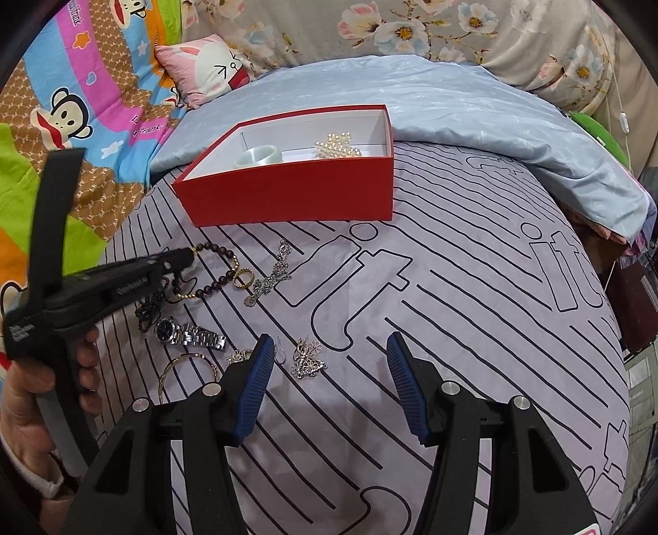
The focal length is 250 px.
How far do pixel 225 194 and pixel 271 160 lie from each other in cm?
11.4

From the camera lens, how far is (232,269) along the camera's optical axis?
22.2 cm

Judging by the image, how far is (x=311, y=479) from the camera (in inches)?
4.53

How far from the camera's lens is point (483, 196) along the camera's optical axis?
0.779ft

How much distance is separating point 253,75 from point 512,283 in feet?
4.080

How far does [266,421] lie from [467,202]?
26.8 cm

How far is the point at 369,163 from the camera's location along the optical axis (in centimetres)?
18.5

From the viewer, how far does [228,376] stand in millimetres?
86

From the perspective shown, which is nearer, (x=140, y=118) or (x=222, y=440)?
(x=222, y=440)

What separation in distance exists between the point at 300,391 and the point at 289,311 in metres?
0.061

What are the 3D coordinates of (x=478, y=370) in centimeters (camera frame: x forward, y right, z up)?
(13.8, 9.6, -6.1)

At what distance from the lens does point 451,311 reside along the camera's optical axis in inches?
6.58

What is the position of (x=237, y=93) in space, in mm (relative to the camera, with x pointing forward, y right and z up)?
(676, -323, 638)

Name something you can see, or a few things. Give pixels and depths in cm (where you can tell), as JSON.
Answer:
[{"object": "gold bangle", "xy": [185, 362]}, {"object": "blue pillow", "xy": [452, 95], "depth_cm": 42.6}, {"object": "silver flower brooch", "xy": [306, 360], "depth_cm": 16.3}]

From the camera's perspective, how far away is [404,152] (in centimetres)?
31.2

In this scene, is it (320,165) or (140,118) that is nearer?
(320,165)

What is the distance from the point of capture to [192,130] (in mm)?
467

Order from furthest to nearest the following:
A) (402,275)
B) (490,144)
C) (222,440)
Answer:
1. (490,144)
2. (402,275)
3. (222,440)
